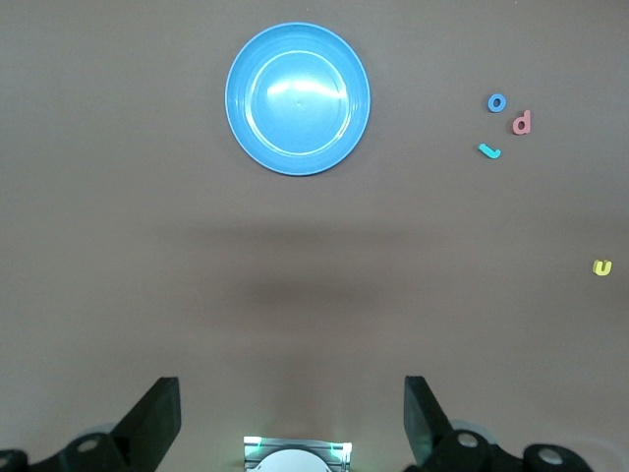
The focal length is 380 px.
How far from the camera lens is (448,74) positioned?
0.533 metres

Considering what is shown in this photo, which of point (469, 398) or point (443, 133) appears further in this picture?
point (469, 398)

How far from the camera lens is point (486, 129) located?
1.812 ft

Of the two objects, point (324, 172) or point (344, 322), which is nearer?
point (324, 172)

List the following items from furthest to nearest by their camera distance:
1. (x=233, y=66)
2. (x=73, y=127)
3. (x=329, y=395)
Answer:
(x=329, y=395) > (x=73, y=127) > (x=233, y=66)

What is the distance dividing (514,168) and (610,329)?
1.089 feet

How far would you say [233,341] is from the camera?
2.074ft

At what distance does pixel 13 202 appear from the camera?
0.572 m

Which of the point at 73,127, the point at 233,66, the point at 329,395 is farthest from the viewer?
the point at 329,395

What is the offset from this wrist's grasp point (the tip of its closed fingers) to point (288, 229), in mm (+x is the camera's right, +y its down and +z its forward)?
(-34, -79, 422)

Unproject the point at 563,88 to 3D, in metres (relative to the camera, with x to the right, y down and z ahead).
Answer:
(0.351, -0.217, 0.539)

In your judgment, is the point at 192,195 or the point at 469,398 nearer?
the point at 192,195

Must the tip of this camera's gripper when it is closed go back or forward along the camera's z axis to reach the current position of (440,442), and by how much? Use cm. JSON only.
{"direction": "back", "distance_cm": 5.6}

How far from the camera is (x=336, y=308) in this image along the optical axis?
2.030 ft

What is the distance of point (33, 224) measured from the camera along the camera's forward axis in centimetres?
58.1

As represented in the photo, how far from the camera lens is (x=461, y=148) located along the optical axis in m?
0.559

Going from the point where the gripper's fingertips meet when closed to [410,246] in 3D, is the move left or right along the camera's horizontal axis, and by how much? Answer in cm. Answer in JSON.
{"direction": "right", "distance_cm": 15.5}

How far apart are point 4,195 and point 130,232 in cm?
19.2

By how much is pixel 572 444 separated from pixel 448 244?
18.13 inches

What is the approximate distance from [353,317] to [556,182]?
37.5cm

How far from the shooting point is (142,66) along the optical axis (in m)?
0.526

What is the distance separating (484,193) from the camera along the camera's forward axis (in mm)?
575

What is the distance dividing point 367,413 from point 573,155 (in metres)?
0.534

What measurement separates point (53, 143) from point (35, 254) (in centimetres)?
17.8

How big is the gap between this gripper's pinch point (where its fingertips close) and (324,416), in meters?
0.565

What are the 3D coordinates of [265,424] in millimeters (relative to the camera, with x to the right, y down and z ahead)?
(-92, 327, 675)

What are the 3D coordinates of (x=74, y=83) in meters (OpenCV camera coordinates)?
(-0.342, -0.221, 0.531)
